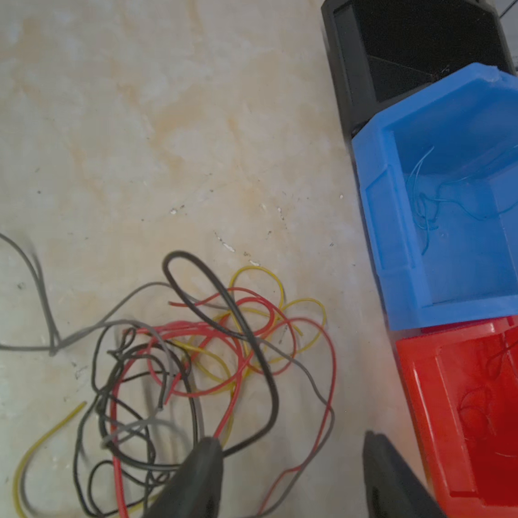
[request] Is the black bin @ <408, 28> to the right of the tool center point of the end effector? True or false?
[reply] true
[request] Along the camera's axes, how far is it from the blue bin @ <505, 224> to the black bin @ <408, 28> in each of left/right, up/down and forward/back?
[reply] left by 13.3 centimetres / up by 17.1 centimetres / back by 5.5 centimetres
